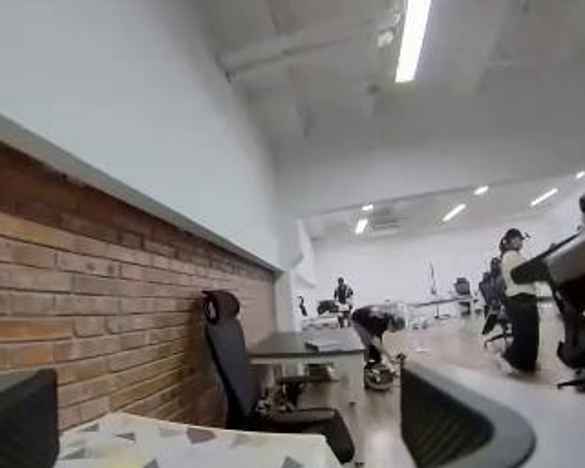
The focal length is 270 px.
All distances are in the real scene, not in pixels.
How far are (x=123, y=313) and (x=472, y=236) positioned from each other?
6008 millimetres

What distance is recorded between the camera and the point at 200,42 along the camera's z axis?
137.6 cm

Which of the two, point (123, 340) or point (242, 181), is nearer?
point (123, 340)

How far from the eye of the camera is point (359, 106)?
9.668 ft

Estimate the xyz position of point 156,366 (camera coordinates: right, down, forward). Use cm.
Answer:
(-48.0, 49.1, 85.3)

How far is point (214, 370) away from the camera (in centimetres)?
131.1

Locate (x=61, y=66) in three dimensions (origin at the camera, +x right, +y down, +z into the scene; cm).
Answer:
(-51.9, -40.8, 43.9)

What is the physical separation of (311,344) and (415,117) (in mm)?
2815

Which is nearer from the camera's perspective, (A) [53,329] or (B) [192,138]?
(A) [53,329]

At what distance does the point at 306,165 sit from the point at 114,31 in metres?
2.678

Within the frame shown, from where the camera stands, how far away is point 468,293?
4970 mm

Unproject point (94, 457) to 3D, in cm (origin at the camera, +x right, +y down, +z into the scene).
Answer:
(-37.7, 46.4, 36.3)

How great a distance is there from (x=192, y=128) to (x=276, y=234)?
1.841 metres

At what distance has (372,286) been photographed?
525.1cm

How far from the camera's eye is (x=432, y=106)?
3.081 m

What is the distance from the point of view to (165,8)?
973 mm

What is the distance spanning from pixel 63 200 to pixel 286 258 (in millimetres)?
2556

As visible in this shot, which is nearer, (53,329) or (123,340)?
(53,329)

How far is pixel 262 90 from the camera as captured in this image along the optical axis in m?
2.390

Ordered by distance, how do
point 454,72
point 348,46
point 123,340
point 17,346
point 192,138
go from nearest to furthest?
point 17,346
point 123,340
point 192,138
point 348,46
point 454,72

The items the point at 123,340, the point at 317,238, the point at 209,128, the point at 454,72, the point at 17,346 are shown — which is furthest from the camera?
the point at 317,238

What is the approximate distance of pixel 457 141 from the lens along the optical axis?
2973 mm

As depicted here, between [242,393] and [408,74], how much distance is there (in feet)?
8.612
